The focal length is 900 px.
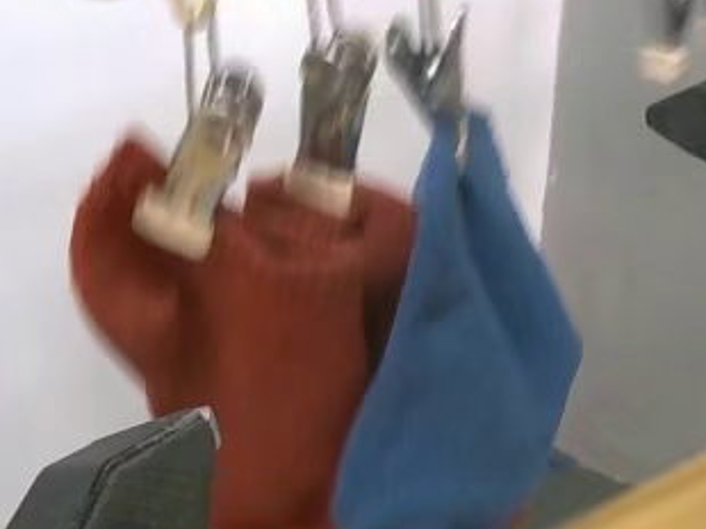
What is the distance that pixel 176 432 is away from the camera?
98 millimetres

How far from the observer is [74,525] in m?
0.073

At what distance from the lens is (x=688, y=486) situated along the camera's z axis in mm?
390

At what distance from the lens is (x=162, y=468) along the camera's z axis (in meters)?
0.091

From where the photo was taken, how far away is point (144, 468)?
87 mm

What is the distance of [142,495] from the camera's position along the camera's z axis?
0.085 meters
